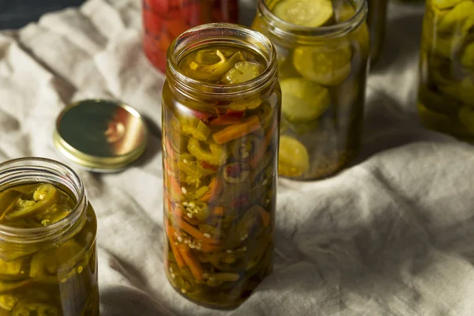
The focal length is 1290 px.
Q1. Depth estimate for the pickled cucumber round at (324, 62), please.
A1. Roughly 83.7 cm from the viewpoint.

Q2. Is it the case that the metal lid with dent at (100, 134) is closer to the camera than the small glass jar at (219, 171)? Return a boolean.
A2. False

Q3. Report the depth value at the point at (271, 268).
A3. The camera is 82.7 cm from the point at (271, 268).

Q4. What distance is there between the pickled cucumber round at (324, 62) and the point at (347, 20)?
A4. Roughly 3.1 cm.

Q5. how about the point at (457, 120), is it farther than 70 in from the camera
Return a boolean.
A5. False

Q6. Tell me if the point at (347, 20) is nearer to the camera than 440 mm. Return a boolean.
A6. False

